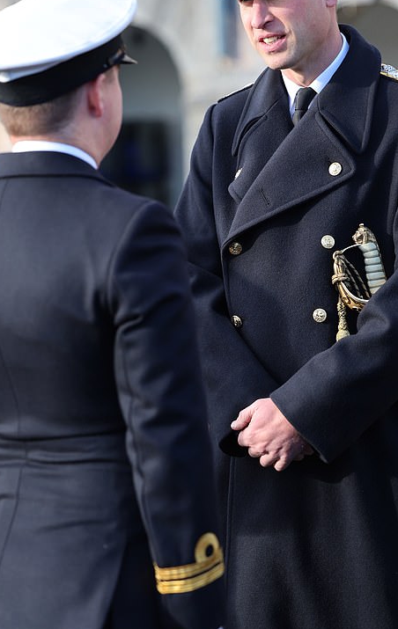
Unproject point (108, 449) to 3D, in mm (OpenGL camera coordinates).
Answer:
(-166, -249, -2425)

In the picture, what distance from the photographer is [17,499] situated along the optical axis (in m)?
2.46

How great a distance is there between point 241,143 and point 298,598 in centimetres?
118

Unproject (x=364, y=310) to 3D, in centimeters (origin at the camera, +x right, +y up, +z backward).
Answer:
(39, 1, -311)

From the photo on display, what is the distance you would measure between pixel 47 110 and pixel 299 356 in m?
1.07

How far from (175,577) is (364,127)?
4.50 ft

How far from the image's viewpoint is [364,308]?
10.2 ft

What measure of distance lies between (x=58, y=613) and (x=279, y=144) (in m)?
1.49

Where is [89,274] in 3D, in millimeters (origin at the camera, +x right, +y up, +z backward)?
(-197, 73, -2357)

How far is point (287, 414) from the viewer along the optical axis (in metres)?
3.09

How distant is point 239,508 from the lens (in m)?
3.31

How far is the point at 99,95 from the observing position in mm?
2489

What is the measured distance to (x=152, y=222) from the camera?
7.84ft

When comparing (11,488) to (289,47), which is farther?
(289,47)

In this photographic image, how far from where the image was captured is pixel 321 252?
3.24 metres

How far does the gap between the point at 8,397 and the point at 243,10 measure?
1.40 meters

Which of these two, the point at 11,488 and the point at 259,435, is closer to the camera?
the point at 11,488

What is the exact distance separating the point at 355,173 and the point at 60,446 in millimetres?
1181

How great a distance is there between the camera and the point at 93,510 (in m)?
2.41

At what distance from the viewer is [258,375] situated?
325 centimetres
